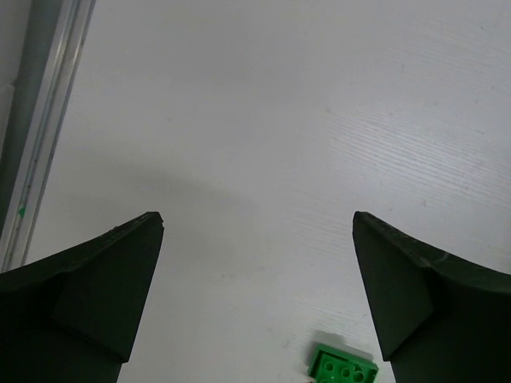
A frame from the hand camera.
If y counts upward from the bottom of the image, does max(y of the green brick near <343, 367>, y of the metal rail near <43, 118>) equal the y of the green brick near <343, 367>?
No.
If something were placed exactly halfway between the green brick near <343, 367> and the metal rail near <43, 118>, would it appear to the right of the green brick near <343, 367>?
No.
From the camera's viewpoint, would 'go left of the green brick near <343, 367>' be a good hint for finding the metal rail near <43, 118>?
Yes.
